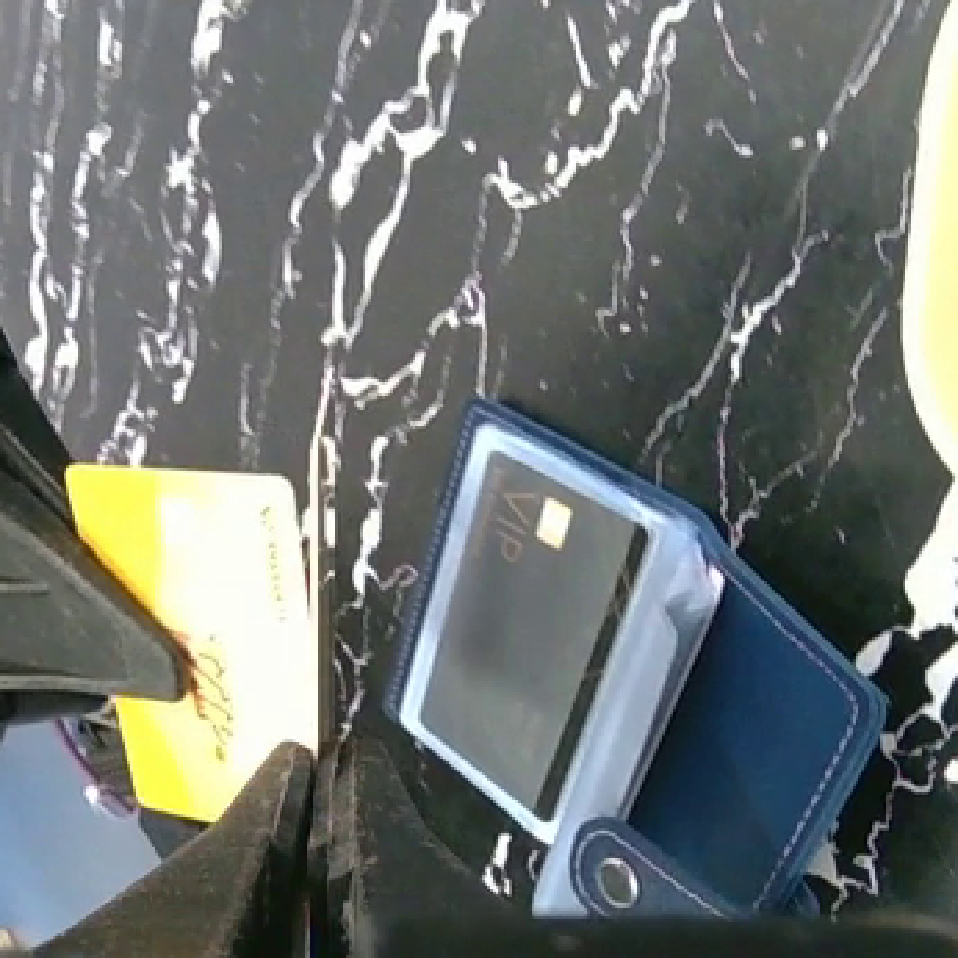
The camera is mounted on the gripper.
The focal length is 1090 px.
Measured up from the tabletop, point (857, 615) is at 0.000 meters.
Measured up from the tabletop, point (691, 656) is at 0.018 meters.
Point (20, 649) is 0.131 meters above the tabletop.
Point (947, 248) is 0.038 meters above the tabletop.
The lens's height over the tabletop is 0.209 meters.
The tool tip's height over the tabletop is 0.130 meters.
